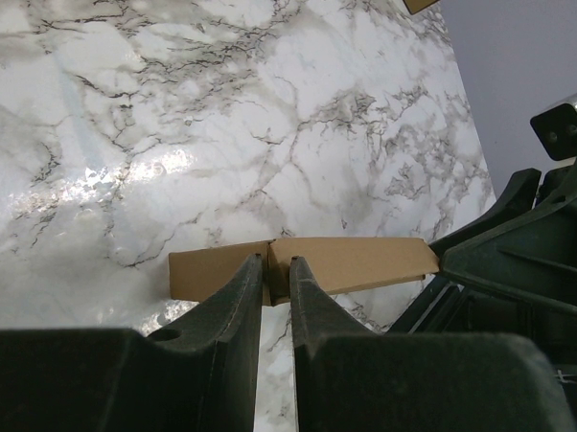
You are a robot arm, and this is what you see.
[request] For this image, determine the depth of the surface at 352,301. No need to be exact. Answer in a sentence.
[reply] Measured from the camera, the surface at 352,301 is 31 centimeters away.
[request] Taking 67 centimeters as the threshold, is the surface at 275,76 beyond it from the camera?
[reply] no
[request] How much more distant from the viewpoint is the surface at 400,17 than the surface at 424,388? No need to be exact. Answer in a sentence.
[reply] Depth-wise, the surface at 400,17 exceeds the surface at 424,388 by 44 centimeters.
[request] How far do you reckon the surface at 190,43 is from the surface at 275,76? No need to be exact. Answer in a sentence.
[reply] The surface at 190,43 and the surface at 275,76 are 7 centimeters apart.
